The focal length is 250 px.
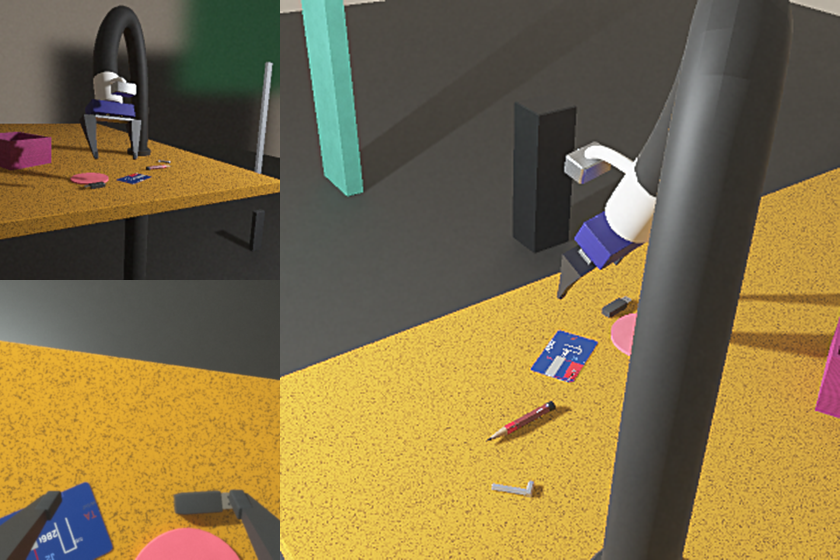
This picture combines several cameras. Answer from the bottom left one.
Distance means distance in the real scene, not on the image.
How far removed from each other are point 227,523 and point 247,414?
0.092 metres

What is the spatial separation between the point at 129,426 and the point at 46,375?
8.2cm

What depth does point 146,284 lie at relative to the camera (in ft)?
3.742

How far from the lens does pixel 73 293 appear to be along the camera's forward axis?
3.669 feet

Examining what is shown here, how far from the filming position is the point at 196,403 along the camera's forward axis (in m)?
0.216

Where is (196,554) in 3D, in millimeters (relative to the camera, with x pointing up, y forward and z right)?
(-100, 187, 42)

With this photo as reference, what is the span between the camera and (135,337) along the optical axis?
108.2 centimetres

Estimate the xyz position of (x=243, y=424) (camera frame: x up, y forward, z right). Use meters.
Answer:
(-0.004, 0.213, 0.090)

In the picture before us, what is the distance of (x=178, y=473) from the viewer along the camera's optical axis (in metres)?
0.203

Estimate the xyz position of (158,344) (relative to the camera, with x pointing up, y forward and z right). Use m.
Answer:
(0.323, 1.079, 0.080)

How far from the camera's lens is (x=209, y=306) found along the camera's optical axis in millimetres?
1127

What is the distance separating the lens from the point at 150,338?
1084 millimetres

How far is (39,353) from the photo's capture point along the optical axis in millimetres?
222

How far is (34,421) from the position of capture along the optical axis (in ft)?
0.686
